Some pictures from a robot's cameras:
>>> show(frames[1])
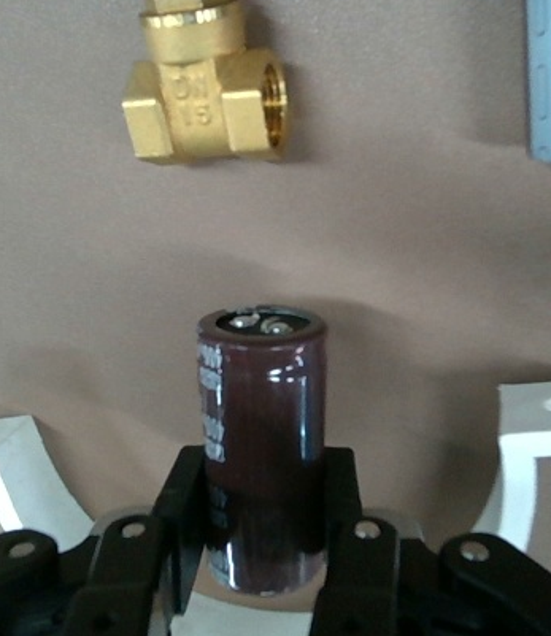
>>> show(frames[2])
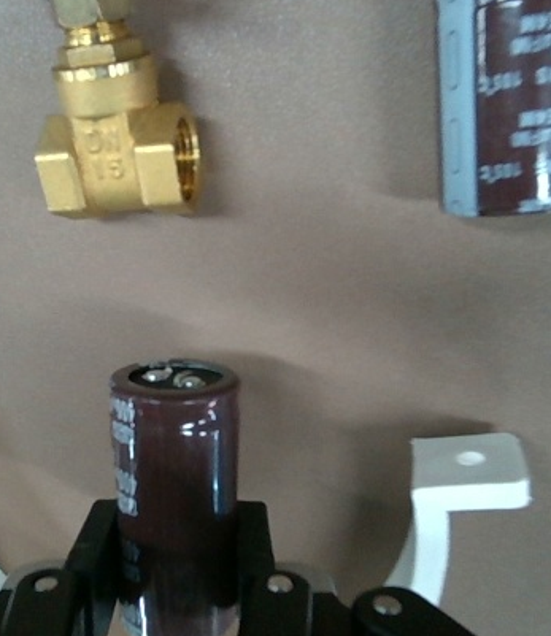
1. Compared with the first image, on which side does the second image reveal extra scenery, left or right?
Right
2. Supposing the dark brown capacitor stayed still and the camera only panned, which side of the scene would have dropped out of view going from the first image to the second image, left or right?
Left
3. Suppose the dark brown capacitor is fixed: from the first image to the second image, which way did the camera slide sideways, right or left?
Right
